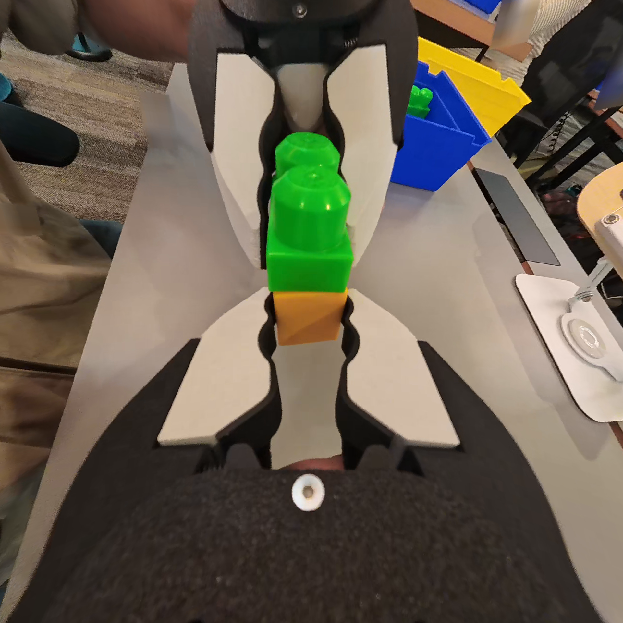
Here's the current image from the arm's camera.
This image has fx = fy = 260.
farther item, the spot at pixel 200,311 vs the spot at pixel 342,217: spot at pixel 200,311
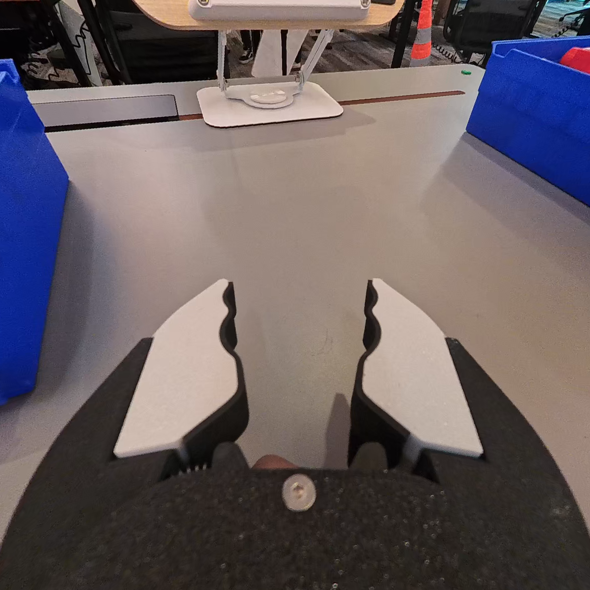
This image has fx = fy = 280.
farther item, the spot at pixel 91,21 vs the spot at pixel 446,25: spot at pixel 446,25
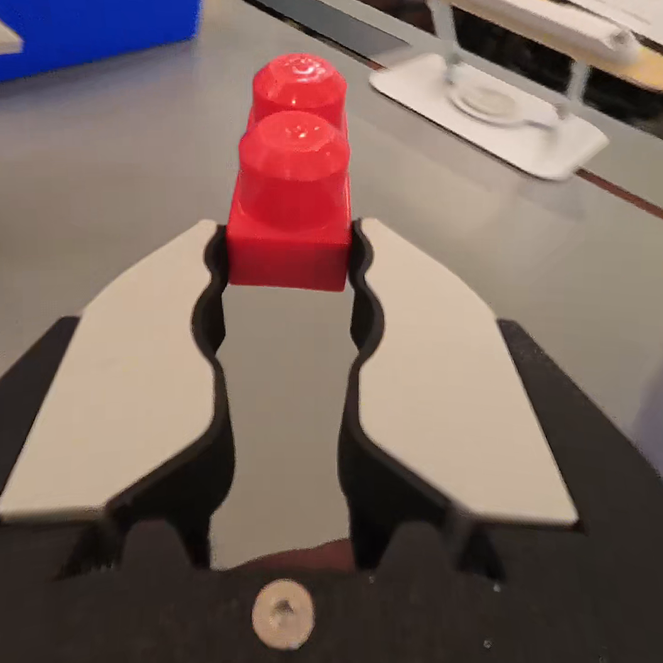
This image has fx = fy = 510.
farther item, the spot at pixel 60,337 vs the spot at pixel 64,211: spot at pixel 64,211
